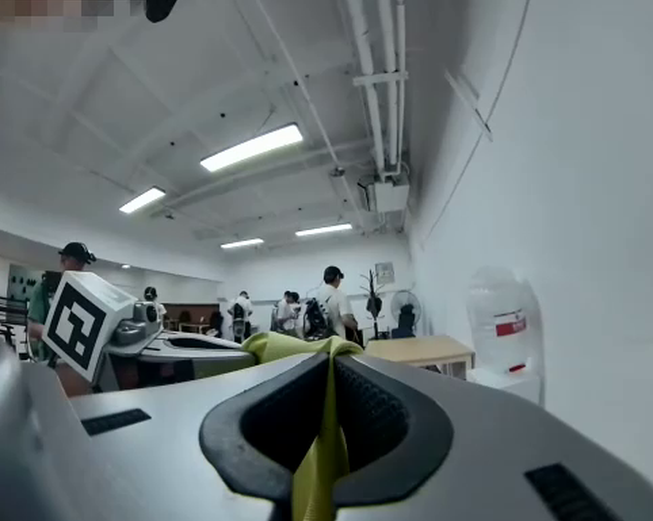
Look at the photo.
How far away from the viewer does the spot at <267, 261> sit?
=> Around 5.64 m.
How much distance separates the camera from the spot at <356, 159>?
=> I'd estimate 2.76 m.
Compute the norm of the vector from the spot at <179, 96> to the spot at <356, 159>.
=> My estimate is 2.52 m.
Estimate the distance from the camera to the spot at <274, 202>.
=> Close to 4.09 m.
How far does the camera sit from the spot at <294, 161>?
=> Around 2.93 m.
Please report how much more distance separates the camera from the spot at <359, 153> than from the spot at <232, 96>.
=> Around 0.83 m, I think.
